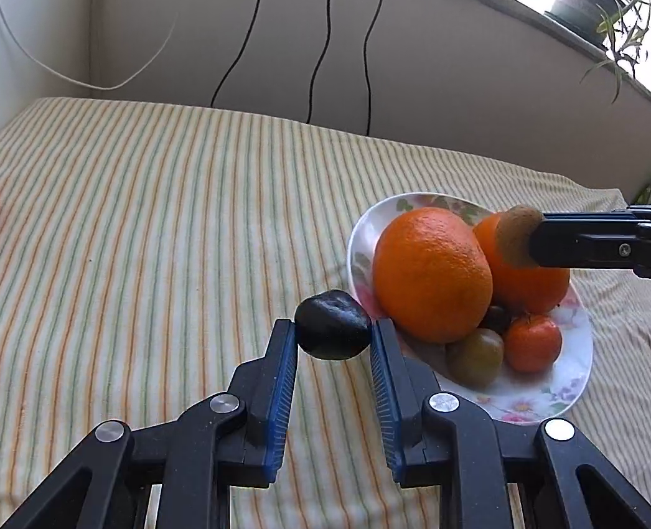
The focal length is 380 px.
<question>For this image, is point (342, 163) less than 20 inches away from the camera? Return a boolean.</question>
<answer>True</answer>
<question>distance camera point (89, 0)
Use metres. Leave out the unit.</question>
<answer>0.328</answer>
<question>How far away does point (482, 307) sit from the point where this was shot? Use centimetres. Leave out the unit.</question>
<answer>18.5</answer>
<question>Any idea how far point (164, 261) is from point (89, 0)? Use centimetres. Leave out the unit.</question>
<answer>40.3</answer>
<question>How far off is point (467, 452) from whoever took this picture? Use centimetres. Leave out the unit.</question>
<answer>6.6</answer>
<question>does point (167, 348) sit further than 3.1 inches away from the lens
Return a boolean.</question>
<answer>True</answer>
